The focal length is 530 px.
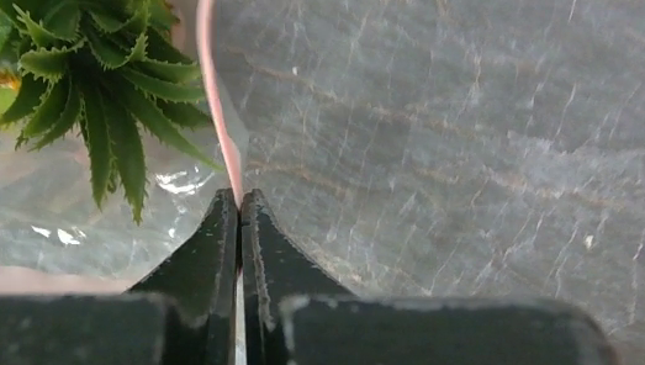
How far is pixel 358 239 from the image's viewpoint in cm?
28.5

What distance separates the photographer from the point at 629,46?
27.9 cm

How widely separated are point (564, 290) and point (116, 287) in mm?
232

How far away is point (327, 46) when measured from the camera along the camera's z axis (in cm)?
30.5

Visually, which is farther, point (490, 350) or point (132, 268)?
point (132, 268)

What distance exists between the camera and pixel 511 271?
27.1 centimetres

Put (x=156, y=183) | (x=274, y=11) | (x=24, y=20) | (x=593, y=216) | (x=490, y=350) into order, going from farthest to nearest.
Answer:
(x=274, y=11) → (x=156, y=183) → (x=593, y=216) → (x=24, y=20) → (x=490, y=350)

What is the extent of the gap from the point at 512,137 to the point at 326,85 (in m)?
0.099

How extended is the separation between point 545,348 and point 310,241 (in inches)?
10.06

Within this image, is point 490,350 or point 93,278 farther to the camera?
point 93,278

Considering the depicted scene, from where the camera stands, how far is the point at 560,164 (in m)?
0.275

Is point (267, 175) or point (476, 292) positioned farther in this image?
point (267, 175)

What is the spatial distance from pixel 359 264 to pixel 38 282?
0.188m

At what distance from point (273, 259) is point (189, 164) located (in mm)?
207

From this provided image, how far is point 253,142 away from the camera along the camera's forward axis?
0.303 metres

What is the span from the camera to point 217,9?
12.63 inches

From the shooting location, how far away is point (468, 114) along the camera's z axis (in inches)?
11.26

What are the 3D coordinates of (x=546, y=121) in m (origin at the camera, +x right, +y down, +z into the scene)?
(0.109, -0.031, 0.279)

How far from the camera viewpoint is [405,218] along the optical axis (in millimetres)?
283

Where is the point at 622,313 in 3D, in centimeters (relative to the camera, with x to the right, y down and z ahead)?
(13.1, 5.7, 26.2)

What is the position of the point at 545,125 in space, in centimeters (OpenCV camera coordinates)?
(10.9, -2.9, 27.9)

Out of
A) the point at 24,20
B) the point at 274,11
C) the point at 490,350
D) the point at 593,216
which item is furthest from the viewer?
the point at 274,11

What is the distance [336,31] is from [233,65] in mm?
64
